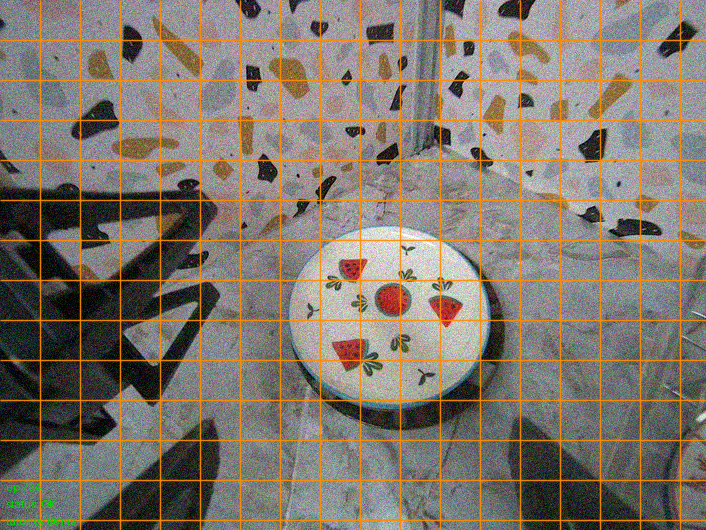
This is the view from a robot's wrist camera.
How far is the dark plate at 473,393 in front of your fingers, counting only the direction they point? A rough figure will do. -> approx. 0.13m
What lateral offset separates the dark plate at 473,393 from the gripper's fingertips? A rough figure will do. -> right by 0.10m
